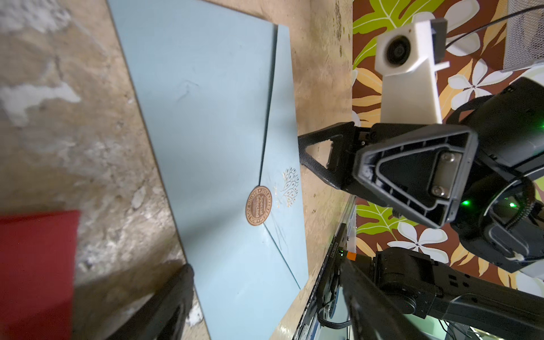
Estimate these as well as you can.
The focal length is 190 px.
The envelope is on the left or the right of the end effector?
Left.
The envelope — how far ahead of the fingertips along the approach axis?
Approximately 5.1 cm.
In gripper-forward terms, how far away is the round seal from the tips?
Approximately 5.8 cm.
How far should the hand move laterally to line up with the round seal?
0.8 cm to the left.
